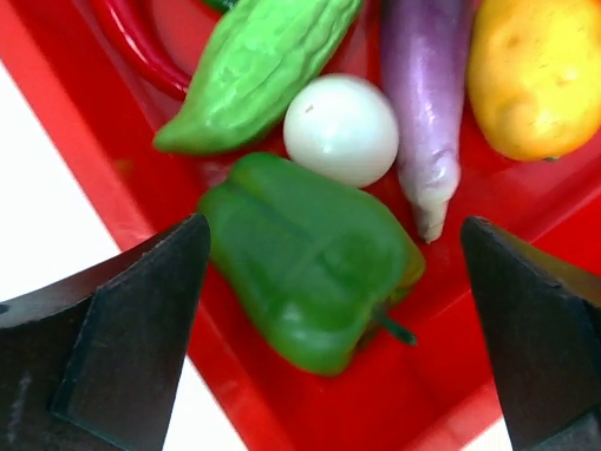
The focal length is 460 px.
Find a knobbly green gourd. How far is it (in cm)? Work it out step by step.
Position in the image: (275, 32)
Endpoints: (223, 16), (307, 81)
Apparent size = √((307 - 223)² + (81 - 16)²) = 106 px
Real size ≈ 4.7 cm
Distance from the camera = focal length × real size / apparent size = 460 × 4.7 / 106 = 20.4 cm
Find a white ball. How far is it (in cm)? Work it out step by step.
Position in the image: (343, 129)
Endpoints: (289, 105), (397, 150)
Apparent size = √((397 - 289)² + (150 - 105)²) = 117 px
Real size ≈ 5.1 cm
Distance from the camera = focal length × real size / apparent size = 460 × 5.1 / 117 = 20.1 cm
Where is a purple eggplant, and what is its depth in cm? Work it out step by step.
Position in the image: (425, 50)
Endpoints: (380, 64), (465, 67)
Apparent size = √((465 - 380)² + (67 - 64)²) = 85 px
Real size ≈ 3.9 cm
Distance from the camera = focal length × real size / apparent size = 460 × 3.9 / 85 = 21.1 cm
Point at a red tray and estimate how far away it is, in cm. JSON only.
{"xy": [71, 157], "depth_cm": 15.4}
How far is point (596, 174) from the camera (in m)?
0.25
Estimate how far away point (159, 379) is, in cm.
11.0
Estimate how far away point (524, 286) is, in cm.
10.3
